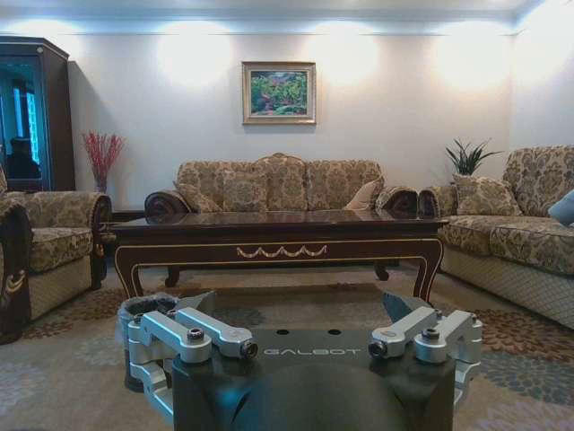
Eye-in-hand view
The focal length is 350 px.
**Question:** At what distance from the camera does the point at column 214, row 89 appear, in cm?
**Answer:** 370.5

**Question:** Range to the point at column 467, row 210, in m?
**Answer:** 2.468

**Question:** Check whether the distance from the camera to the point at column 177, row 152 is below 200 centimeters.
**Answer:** No.

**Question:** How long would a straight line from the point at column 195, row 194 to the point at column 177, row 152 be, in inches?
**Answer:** 36.0

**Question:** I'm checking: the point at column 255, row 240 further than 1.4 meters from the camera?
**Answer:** Yes.

